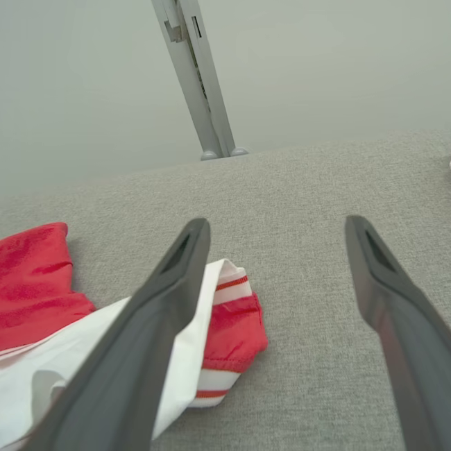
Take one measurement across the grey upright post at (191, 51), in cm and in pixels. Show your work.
Physical size ≈ 7.6 cm
Edge pixels: (171, 58), (209, 46)
Size in the image = √((209 − 171)² + (58 − 46)²) = 40 px
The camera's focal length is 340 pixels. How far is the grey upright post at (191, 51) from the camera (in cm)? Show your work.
Depth = focal length × physical size / size in the image = 340 × 7.6 / 40 = 64.6 cm
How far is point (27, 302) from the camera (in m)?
0.245
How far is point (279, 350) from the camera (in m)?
0.200
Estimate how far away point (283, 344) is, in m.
0.203
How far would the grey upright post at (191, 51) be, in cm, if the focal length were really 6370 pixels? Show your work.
Depth = focal length × physical size / size in the image = 6370 × 7.6 / 40 = 1210.3 cm
